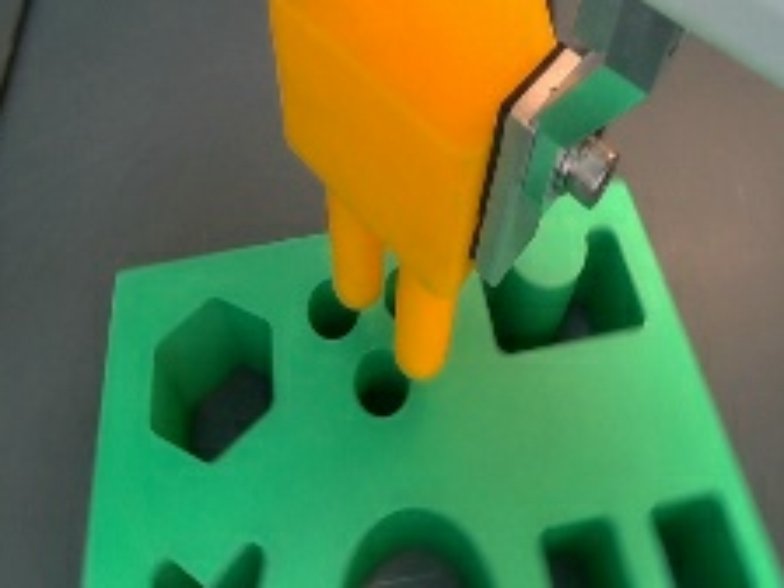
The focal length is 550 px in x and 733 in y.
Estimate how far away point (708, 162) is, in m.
0.31
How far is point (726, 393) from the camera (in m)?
0.25
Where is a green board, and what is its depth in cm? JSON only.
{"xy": [572, 460], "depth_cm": 19.6}
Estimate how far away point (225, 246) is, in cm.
30.3
